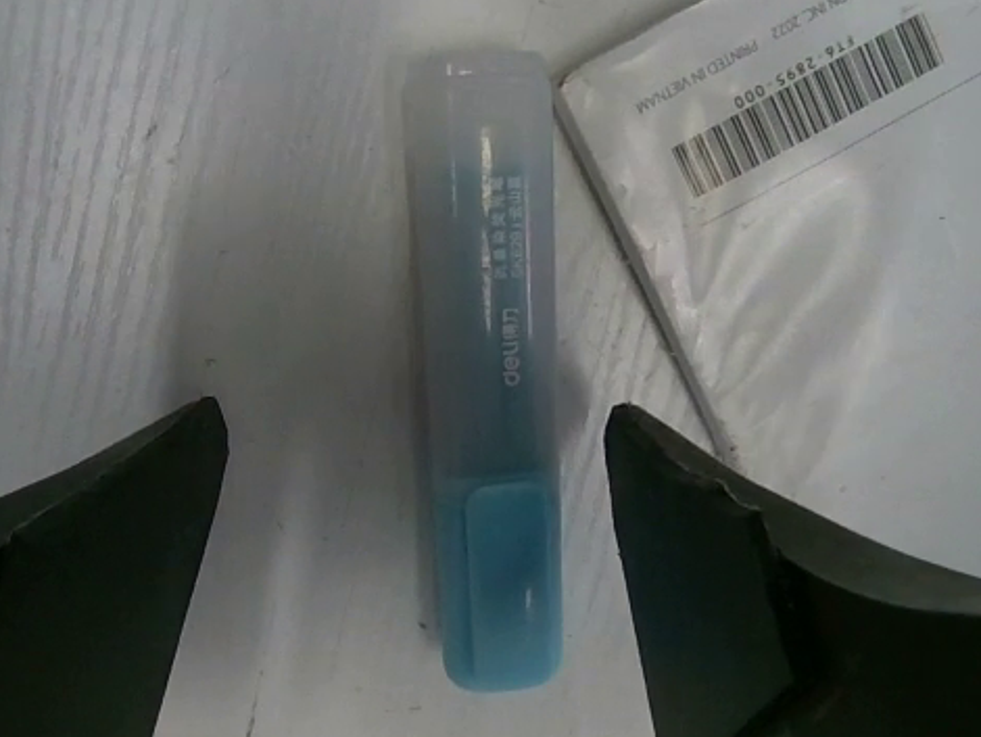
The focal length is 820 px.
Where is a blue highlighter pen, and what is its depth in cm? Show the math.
Location: (491, 370)
Edges: (476, 49), (490, 691)
Size in the image = √((490 − 476)² + (691 − 49)²) = 642 px
Actual size ≈ 11.5 cm
Distance = focal length × actual size / size in the image = 820 × 11.5 / 642 = 14.7 cm
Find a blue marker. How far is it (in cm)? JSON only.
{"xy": [491, 485], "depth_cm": 14.4}
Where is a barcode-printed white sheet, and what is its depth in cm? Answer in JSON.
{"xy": [865, 214], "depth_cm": 15.2}
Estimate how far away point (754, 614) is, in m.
0.08
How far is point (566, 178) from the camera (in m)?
0.15
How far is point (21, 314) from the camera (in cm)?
14.0
